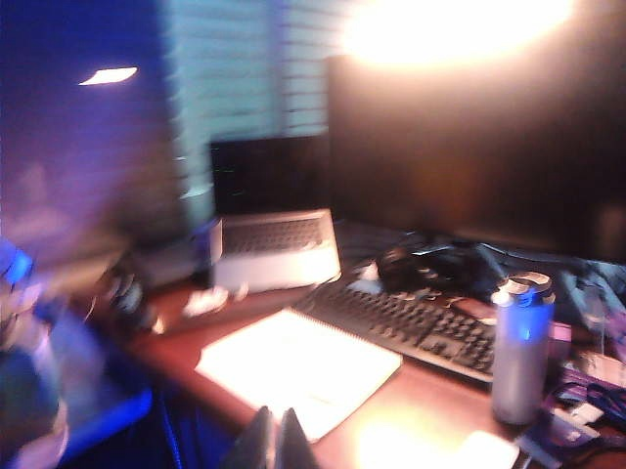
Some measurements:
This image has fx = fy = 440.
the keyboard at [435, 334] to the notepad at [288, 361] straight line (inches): 10.5
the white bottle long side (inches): 8.2
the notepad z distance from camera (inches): 30.7
